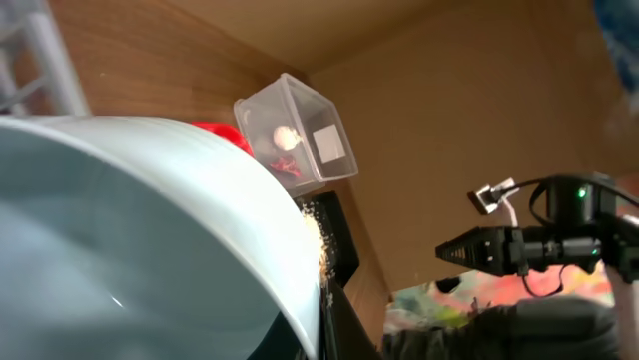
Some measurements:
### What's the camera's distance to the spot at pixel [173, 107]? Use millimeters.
About 396 mm

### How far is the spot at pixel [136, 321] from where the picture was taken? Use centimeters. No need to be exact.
About 12 cm

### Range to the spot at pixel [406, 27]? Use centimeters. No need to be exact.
About 94 cm

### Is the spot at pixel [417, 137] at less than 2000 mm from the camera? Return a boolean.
True

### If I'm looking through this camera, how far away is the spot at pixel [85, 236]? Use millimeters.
About 110 mm

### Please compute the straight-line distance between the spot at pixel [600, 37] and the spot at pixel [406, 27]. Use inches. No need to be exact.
About 19 in

